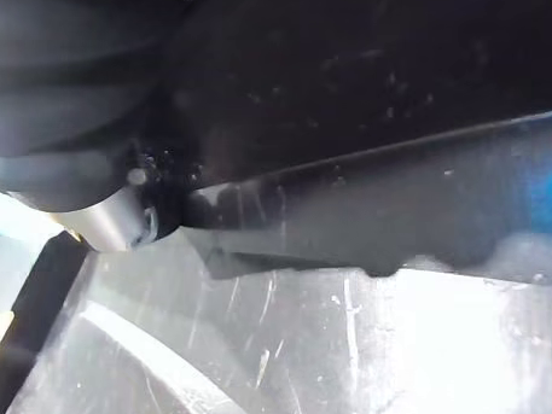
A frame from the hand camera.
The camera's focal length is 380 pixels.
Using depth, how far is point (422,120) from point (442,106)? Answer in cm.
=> Somewhere around 0.6 cm.
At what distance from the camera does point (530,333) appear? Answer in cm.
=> Its depth is about 10.8 cm.
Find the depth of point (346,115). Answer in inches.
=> It's 3.9 in away.
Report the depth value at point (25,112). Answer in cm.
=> About 9.4 cm.
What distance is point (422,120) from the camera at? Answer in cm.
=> I'd estimate 9.1 cm.
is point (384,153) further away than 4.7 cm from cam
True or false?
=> true
